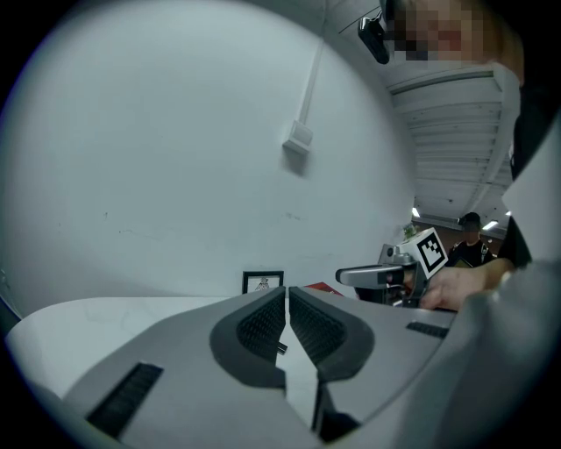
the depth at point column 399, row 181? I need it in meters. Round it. 0.95
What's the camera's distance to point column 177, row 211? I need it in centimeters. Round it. 30
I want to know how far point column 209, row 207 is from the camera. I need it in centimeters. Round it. 34
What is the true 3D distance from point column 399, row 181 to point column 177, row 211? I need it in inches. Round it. 61
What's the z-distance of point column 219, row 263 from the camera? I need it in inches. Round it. 15
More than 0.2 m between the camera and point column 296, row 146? Yes.
